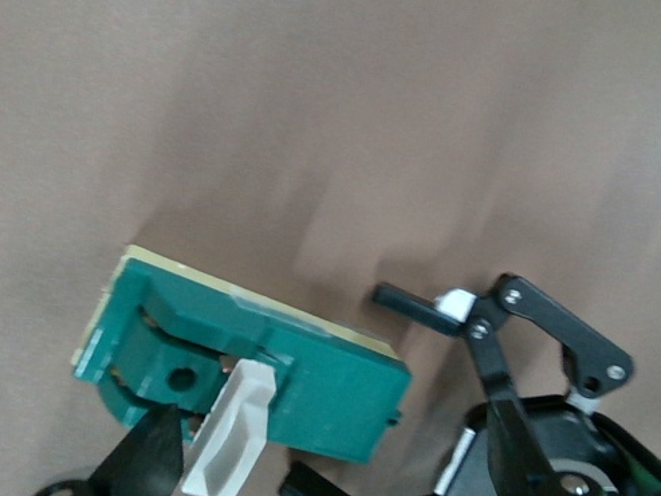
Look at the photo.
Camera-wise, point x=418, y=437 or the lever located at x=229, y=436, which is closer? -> the lever located at x=229, y=436
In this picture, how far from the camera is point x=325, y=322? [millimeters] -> about 217 millimeters
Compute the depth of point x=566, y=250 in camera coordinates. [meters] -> about 0.252 meters
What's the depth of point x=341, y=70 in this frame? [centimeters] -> about 19.9 centimeters
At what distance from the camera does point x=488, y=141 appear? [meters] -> about 0.225 meters
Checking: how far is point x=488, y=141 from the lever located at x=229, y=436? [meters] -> about 0.159 meters
